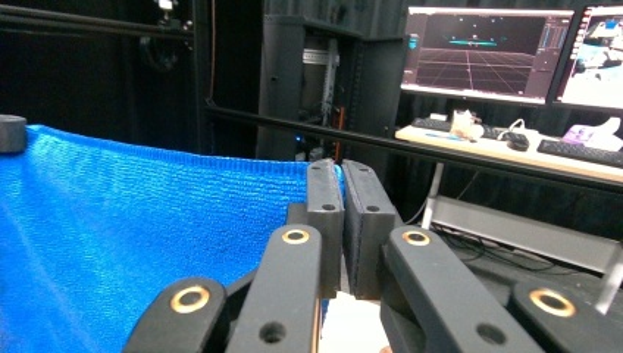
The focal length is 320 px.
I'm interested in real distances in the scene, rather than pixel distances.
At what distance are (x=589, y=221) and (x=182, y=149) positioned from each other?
2.053 metres

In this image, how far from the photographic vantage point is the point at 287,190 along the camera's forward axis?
13.9cm

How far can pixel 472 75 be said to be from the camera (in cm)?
136.0

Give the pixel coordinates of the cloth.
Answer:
[132, 243]

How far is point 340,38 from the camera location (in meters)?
1.914

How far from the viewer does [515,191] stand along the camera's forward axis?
1.717 metres

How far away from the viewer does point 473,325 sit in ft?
0.158

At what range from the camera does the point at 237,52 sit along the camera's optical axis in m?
1.560

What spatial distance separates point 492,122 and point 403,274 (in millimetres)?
1844

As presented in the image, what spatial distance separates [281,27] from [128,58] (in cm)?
67.0

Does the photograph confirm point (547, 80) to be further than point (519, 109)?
No

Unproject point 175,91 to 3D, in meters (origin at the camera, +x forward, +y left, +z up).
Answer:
(1.433, 0.609, 0.379)

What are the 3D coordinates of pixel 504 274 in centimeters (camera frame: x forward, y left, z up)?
(165.2, -100.9, -51.1)

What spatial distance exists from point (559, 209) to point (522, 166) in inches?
40.64

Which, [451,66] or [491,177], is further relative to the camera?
[491,177]

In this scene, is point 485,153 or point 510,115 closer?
point 485,153

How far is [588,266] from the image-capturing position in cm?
132.9

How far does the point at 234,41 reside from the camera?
5.035 ft
